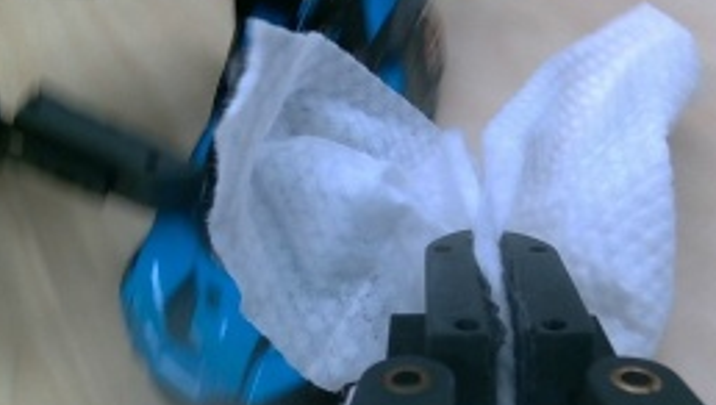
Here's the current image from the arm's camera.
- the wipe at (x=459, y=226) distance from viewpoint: 9.8 cm
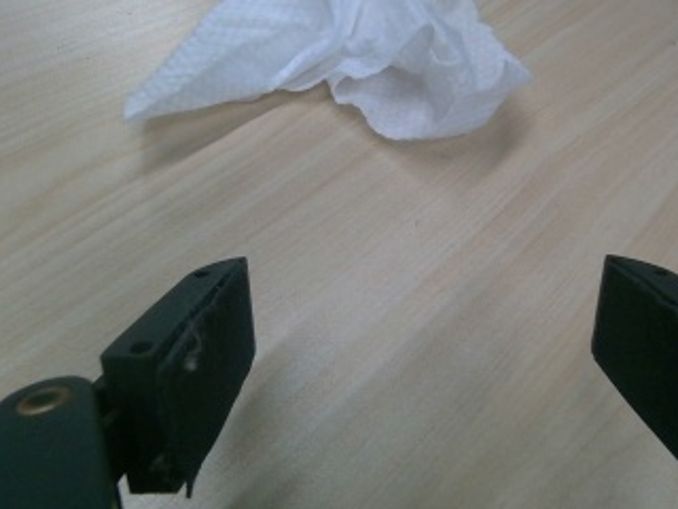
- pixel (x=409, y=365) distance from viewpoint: 12.3 cm
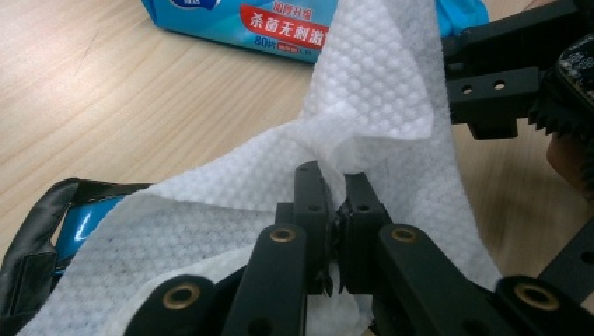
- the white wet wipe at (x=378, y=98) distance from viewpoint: 9.4 cm
